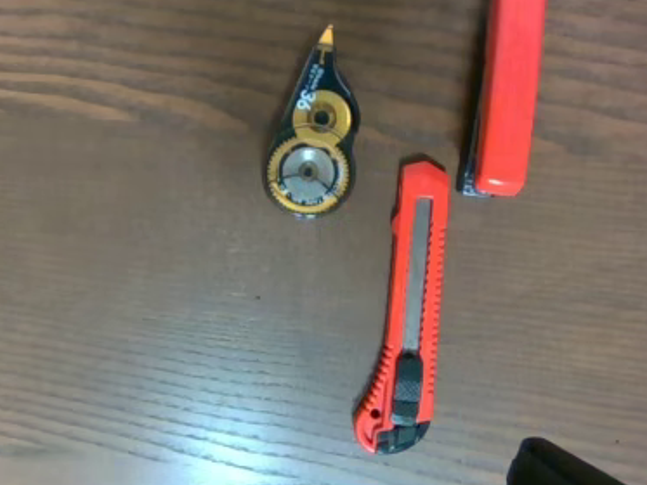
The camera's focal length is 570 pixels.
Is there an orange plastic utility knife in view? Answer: yes
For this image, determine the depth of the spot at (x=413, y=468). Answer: roughly 29.8 cm
